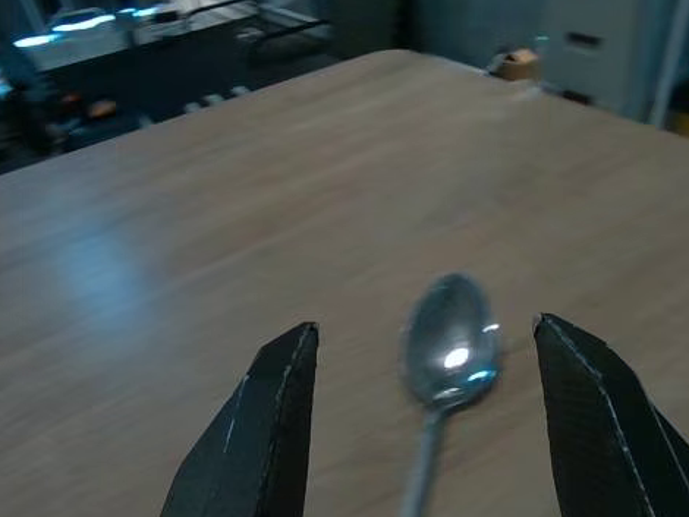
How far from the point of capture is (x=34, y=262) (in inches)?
15.22

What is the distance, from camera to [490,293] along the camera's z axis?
296 millimetres

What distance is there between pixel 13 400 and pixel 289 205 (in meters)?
0.193

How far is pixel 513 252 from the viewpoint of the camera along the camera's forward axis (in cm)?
32.4

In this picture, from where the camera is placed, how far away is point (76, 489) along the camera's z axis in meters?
0.237

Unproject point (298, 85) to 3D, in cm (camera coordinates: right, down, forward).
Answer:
(-4.5, -17.2, 60.7)

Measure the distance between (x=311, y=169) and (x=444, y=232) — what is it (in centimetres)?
13.3

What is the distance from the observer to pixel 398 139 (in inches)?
18.29

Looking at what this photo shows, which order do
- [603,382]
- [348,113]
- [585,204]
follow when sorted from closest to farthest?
[603,382] → [585,204] → [348,113]

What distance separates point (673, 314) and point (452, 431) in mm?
123

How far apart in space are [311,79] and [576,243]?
38.0cm

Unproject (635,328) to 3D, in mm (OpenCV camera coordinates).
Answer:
(131, 32, 263)

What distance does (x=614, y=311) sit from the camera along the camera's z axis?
27.5cm

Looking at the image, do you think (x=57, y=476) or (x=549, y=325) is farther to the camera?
(x=57, y=476)

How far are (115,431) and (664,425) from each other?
0.236m

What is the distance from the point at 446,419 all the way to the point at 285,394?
6.58 inches

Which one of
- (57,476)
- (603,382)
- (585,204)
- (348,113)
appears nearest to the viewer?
(603,382)

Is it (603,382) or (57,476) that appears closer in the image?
(603,382)

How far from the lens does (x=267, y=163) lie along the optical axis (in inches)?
18.18

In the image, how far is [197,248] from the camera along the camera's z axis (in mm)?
373

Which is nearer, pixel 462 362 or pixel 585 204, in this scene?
pixel 462 362

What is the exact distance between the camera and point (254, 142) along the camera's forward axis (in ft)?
1.633

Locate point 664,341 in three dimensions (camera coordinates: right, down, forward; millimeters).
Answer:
(141, 37, 255)
